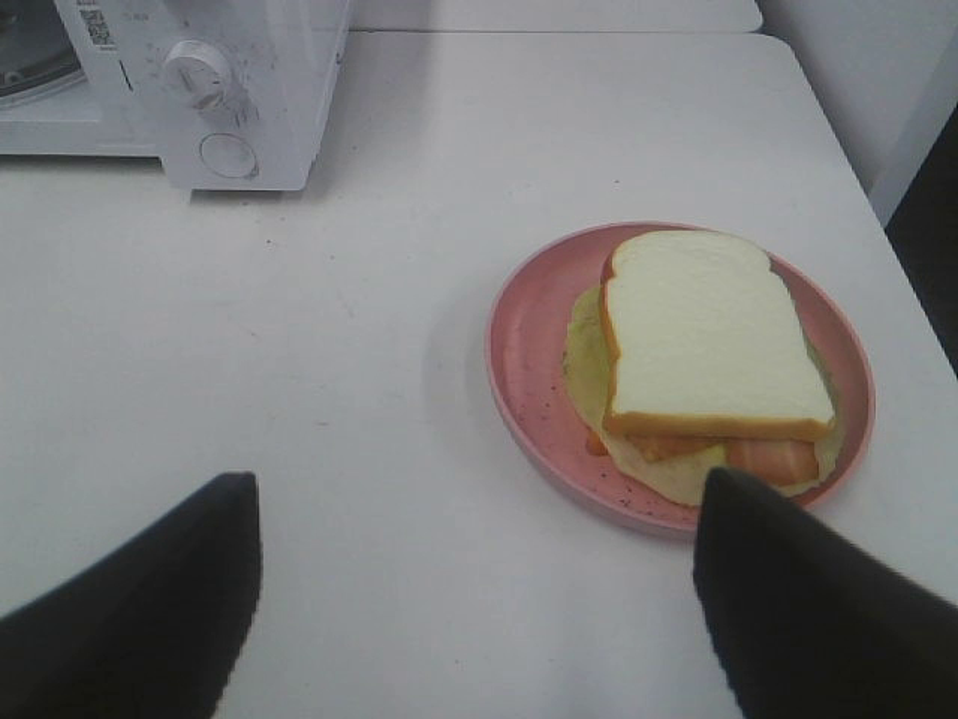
In this picture, the round button at <228, 156> is left of the gripper or right?
left
distance from camera to the microwave at <214, 89> in centimetres? Just the number.
44.0
Is 14 centimeters more than the distance from the fingertips to the sandwich at <693, 373>?
no
